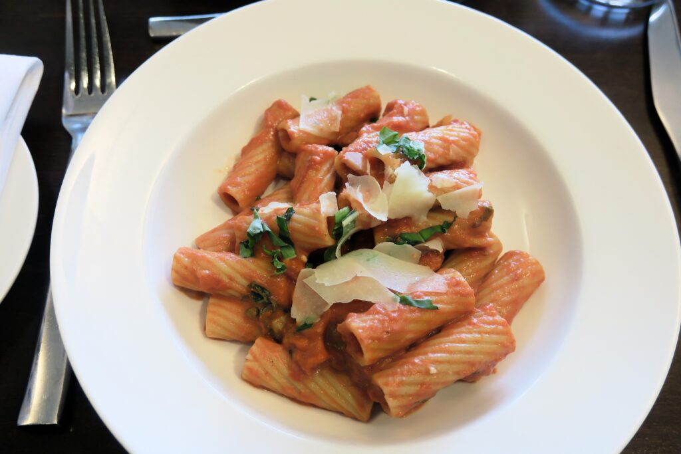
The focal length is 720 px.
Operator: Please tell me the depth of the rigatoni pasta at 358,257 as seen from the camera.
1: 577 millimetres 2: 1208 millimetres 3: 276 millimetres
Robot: 3: 276 millimetres
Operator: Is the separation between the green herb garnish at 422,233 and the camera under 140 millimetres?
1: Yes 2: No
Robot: 2: No
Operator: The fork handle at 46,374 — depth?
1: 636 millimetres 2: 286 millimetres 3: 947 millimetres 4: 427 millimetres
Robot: 2: 286 millimetres
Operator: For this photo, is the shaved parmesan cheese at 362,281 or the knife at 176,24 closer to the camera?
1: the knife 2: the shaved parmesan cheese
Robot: 2: the shaved parmesan cheese
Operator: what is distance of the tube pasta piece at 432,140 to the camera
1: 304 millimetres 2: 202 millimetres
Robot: 1: 304 millimetres
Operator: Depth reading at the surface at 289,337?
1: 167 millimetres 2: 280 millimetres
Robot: 2: 280 millimetres
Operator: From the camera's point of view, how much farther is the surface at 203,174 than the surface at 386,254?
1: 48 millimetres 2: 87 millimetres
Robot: 1: 48 millimetres
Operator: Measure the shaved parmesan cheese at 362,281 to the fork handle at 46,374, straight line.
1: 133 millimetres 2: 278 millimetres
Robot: 1: 133 millimetres
